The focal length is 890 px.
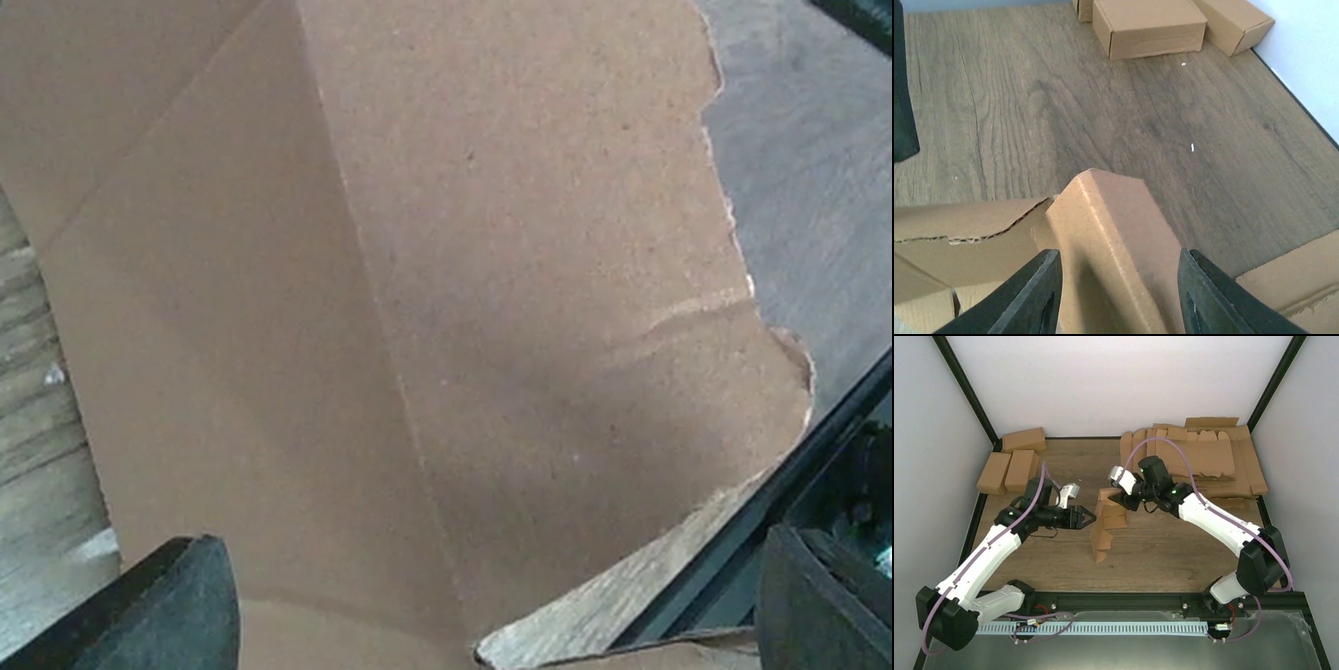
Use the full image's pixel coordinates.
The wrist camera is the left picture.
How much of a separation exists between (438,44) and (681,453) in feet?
0.194

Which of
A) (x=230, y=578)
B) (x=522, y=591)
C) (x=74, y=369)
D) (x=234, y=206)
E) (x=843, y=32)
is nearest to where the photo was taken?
(x=230, y=578)

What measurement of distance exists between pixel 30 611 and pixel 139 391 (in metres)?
0.087

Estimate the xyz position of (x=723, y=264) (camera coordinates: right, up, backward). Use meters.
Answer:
(0.033, 0.008, -0.105)

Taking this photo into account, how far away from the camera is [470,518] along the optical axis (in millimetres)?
120

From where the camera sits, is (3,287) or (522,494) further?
(3,287)

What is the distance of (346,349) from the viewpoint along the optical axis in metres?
0.129

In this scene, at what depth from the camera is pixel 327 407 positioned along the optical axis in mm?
138

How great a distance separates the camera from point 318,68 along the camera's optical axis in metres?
0.115

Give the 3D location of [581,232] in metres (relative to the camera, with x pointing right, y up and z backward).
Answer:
(0.017, 0.013, -0.108)

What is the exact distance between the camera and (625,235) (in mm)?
107

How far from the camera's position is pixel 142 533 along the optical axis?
0.802 ft

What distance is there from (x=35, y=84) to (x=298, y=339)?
11.3 centimetres

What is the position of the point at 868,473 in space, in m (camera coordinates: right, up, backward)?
(0.239, -0.078, -0.497)

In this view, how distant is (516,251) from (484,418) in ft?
0.073

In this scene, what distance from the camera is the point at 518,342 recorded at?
4.49 inches

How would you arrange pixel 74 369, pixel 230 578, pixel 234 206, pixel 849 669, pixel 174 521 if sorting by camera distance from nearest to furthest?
1. pixel 849 669
2. pixel 230 578
3. pixel 234 206
4. pixel 174 521
5. pixel 74 369

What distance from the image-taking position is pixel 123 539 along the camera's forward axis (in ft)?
0.854

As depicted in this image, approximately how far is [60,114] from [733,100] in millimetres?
392

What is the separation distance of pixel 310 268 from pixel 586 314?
4.3 centimetres

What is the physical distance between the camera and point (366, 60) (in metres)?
0.115

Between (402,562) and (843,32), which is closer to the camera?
(402,562)

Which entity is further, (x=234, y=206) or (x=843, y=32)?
(x=843, y=32)
